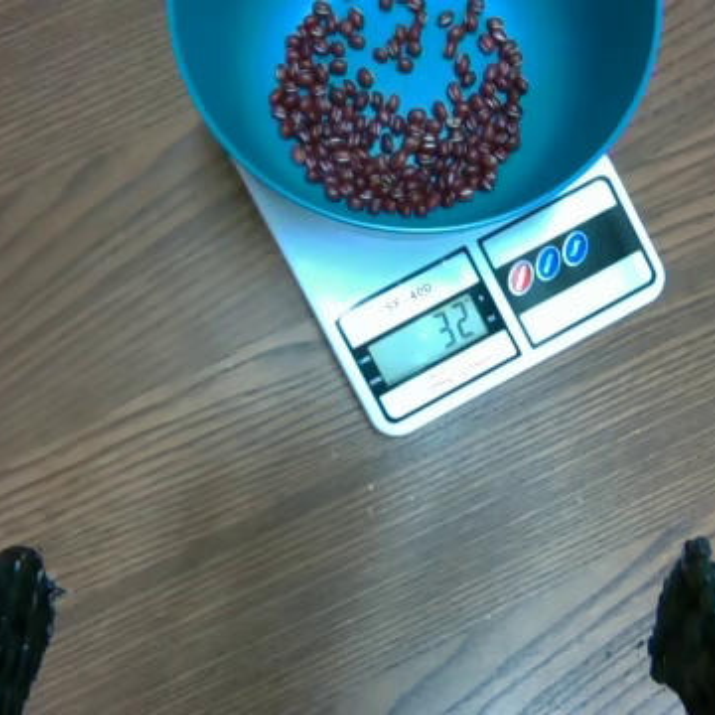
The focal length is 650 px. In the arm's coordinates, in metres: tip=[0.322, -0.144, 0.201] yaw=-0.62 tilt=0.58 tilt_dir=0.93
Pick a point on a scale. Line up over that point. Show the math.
Scale: pixel (493, 316)
Going straight down, the gripper lands at: (358, 486)
Offset right in the picture ≈ 0.060 m
Offset up in the picture ≈ 0.077 m
Picture right, in the arm's axes = (cos(yaw), sin(yaw)) = (cos(-0.62), sin(-0.62)) = (0.814, -0.581)
Picture up, in the arm's axes = (-sin(yaw), cos(yaw)) = (0.581, 0.814)
Move = offset right × picture right + offset up × picture up = 0.060 × (0.814, -0.581) + 0.077 × (0.581, 0.814) = (0.094, 0.028) m
Goal = tip + move = (0.322, -0.144) + (0.094, 0.028) = (0.416, -0.116) m
Distance to move = √(0.094² + 0.028²) = 0.098 m
Lined up already (within 0.02 m)? 0.098 ≥ 0.02, so no
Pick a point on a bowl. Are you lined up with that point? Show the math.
Bowl: pixel (215, 80)
Going straight down, the gripper lands at: (358, 486)
Offset right in the picture ≈ -0.054 m
Offset up in the picture ≈ 0.153 m
Picture right, in the arm's axes = (cos(yaw), sin(yaw)) = (cos(-0.62), sin(-0.62)) = (0.814, -0.581)
Picture up, in the arm's axes = (-sin(yaw), cos(yaw)) = (0.581, 0.814)
Move = offset right × picture right + offset up × picture up = -0.054 × (0.814, -0.581) + 0.153 × (0.581, 0.814) = (0.045, 0.156) m
Goal = tip + move = (0.322, -0.144) + (0.045, 0.156) = (0.367, 0.012) m
Distance to move = √(0.045² + 0.156²) = 0.162 m
Lined up (within 0.02 m)? 0.162 ≥ 0.02, so no
